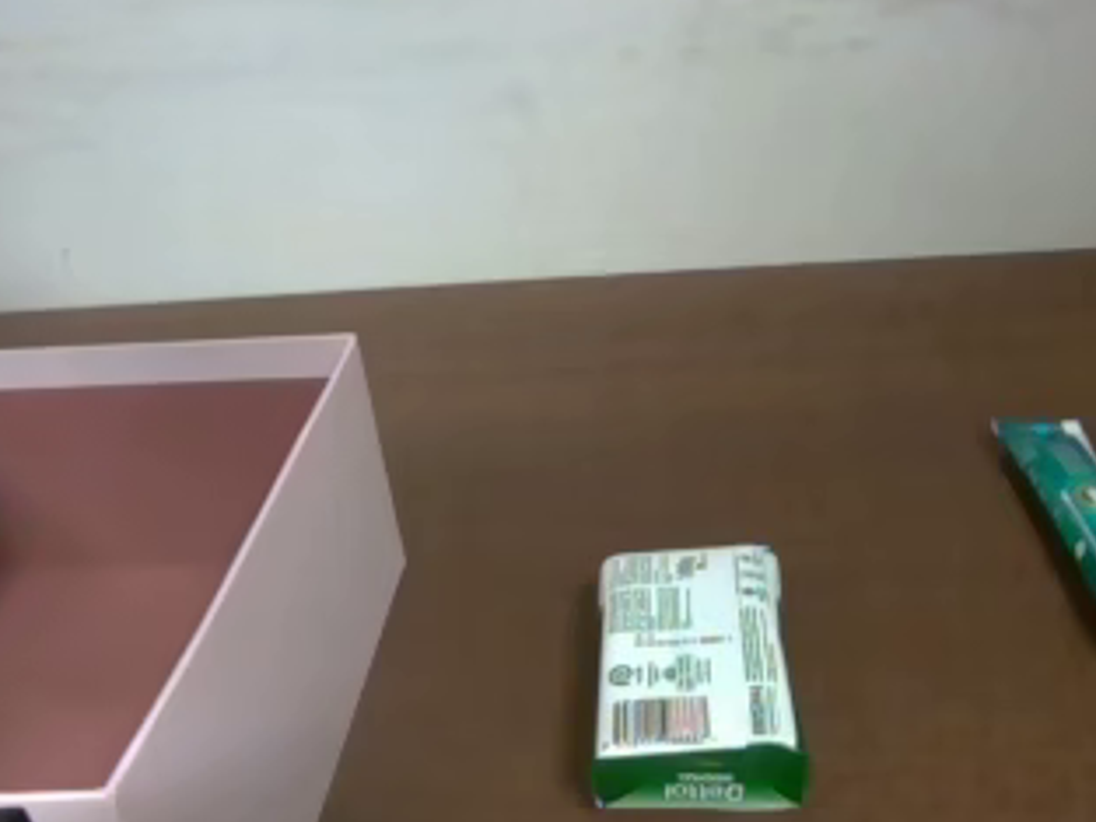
In pixel coordinates where y counts downward from the top row, which of the teal toothpaste tube or the green soap packet at (695, 750) has the smaller y value?
Answer:
the teal toothpaste tube
If I push the teal toothpaste tube from its left side, will it move toward the centre or away from the centre of the photo?
Answer:
away from the centre
If the image were flipped horizontally, which would be further left, the teal toothpaste tube or the green soap packet at (695, 750)?
Answer:
the teal toothpaste tube
